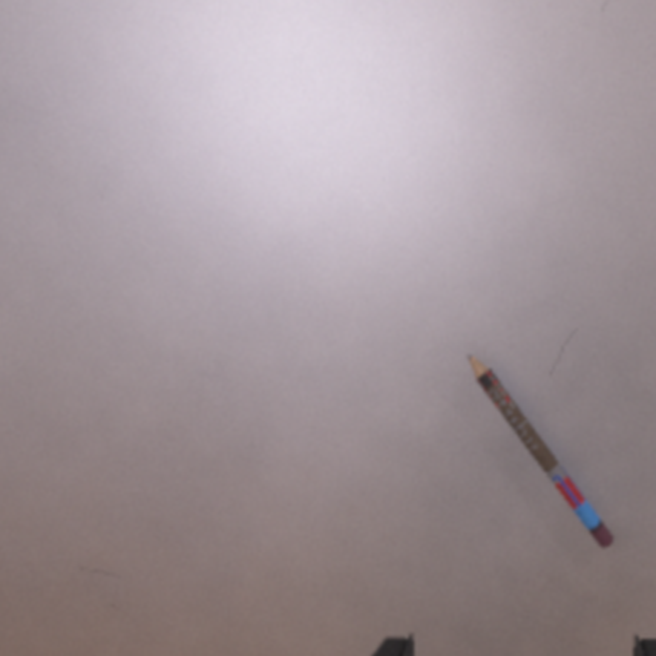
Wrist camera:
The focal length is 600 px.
**Now determine: the pen seen at [539, 453] or pixel [125, 4], which is farther from the camera? Reply in plain English.**
That's pixel [125, 4].

**Now determine: pixel [93, 355] or pixel [640, 458], which is farther from the camera? Reply in plain English.**
That's pixel [93, 355].

**Now determine: pixel [372, 294] or pixel [90, 588], which is farther from the camera? Reply in plain English.**
That's pixel [90, 588].

**Find the distance between pixel [464, 240] and the camera. No need to be exact. Reply in plain English.**
Somewhere near 9 inches.

